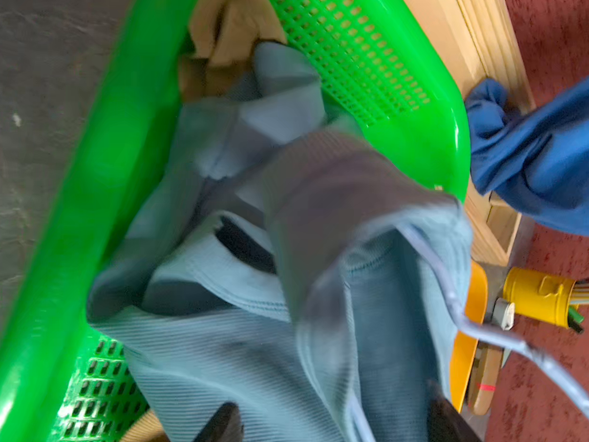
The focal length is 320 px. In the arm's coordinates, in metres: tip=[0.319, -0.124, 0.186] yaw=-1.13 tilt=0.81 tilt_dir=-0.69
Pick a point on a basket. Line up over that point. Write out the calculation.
Basket: at (59, 399)
Going straight down, the gripper lands at: (235, 340)
Gap right in the image ≈ -0.057 m
Gap up in the image ≈ -0.051 m
Image right, in the arm's axes = (cos(yaw), sin(yaw)) = (cos(-1.13), sin(-1.13)) = (0.427, -0.904)
Image up, in the arm's axes = (-sin(yaw), cos(yaw)) = (0.904, 0.427)
Move = gap right × image right + gap up × image up = -0.057 × (0.427, -0.904) + (-0.051) × (0.904, 0.427) = (-0.070, 0.030) m
Target = tip + move = (0.319, -0.124) + (-0.070, 0.030) = (0.249, -0.094) m
Length of the move = √((-0.070)² + 0.030²) = 0.076 m
Lined up to begin with (within 0.02 m)? 0.076 ≥ 0.02, so no
